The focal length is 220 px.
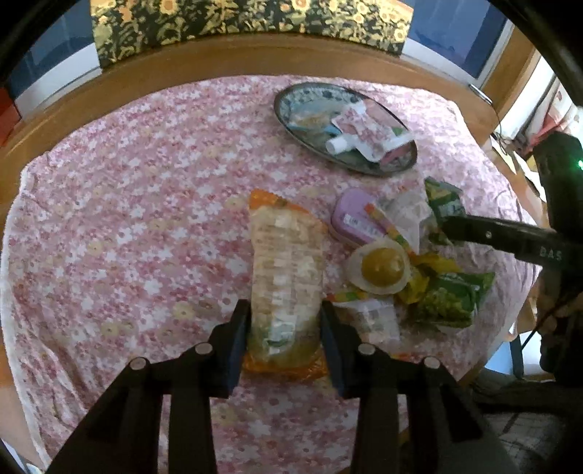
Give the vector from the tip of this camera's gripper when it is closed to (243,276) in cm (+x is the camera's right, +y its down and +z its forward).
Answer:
(-2.4, -1.7, 1.1)

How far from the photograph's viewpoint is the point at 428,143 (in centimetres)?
25.1

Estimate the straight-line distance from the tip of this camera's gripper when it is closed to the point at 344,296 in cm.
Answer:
4.2

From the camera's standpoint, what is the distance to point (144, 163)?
17.4 centimetres

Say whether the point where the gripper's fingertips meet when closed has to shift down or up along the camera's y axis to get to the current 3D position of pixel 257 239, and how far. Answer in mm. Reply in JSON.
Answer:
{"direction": "up", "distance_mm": 40}

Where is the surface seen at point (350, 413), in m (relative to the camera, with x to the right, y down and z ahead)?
(0.039, 0.093, 0.096)

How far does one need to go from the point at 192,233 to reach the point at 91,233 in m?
0.099

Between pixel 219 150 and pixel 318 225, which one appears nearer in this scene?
pixel 318 225

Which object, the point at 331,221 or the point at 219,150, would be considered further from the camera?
the point at 219,150

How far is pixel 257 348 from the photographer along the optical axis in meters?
0.098

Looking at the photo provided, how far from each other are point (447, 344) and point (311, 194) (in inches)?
6.30

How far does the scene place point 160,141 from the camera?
7.30 inches

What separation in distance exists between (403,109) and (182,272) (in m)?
0.392

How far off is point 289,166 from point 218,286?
0.119m

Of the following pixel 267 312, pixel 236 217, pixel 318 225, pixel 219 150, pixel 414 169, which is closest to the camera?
pixel 267 312

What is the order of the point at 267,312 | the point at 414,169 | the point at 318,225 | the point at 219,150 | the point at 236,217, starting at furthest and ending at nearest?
the point at 414,169, the point at 219,150, the point at 236,217, the point at 318,225, the point at 267,312

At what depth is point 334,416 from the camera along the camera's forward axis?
3.72 inches

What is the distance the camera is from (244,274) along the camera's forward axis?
0.468 ft

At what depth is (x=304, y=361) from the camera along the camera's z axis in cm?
10.2

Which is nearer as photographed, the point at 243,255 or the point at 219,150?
the point at 243,255

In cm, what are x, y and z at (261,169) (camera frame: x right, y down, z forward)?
(-1.7, -6.8, 18.2)

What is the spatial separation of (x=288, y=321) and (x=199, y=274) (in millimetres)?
70

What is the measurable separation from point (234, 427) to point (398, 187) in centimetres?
23.6

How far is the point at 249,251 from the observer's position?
0.149 meters

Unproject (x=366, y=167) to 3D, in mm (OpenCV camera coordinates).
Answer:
(82, -78, 195)

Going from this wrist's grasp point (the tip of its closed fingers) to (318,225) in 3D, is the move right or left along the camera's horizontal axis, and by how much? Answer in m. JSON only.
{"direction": "right", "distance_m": 0.022}

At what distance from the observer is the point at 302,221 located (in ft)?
0.423
